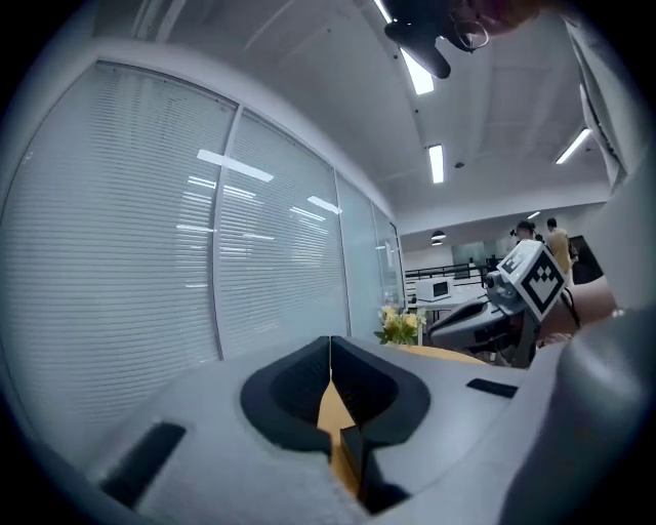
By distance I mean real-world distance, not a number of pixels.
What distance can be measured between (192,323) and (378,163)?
3324 millimetres

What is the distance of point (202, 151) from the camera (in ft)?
1.689

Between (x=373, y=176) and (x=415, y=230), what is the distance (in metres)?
1.750

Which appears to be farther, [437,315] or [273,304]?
[437,315]

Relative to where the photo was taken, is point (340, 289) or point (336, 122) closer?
point (340, 289)

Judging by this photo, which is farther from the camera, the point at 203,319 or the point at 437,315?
the point at 437,315

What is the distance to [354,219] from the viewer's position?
1666 millimetres

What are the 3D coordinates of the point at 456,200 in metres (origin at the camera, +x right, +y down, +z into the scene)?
(3.075, -1.498, 2.936)

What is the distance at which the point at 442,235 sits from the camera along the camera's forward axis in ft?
12.785

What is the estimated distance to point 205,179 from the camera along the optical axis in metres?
0.542

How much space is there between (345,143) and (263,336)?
93.59 inches

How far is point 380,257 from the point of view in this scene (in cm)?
225.7

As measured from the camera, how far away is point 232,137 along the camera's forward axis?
0.633 metres

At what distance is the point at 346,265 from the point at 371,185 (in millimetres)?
1708

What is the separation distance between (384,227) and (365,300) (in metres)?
1.601

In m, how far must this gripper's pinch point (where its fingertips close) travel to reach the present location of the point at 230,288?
0.674

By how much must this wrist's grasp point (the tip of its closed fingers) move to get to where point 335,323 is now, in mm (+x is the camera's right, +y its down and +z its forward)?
(51, 436, 1085)

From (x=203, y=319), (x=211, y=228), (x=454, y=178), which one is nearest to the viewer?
(x=203, y=319)

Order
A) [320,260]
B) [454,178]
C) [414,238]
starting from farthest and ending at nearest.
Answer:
[414,238], [454,178], [320,260]

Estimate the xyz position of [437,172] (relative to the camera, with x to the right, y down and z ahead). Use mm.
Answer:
(1761, -1460, 1992)

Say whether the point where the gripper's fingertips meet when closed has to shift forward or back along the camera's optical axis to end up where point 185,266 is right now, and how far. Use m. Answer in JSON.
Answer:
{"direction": "forward", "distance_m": 0.360}

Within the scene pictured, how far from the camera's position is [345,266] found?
1.400m

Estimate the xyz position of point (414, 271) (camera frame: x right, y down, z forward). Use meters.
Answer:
(3.478, 0.341, 5.762)

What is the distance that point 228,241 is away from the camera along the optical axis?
2.060ft

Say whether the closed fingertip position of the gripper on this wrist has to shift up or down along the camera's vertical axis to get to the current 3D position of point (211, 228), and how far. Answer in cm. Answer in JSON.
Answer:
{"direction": "up", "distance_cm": 20.3}

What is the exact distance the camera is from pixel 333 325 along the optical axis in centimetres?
117.2

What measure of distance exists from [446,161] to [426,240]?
256.7 centimetres
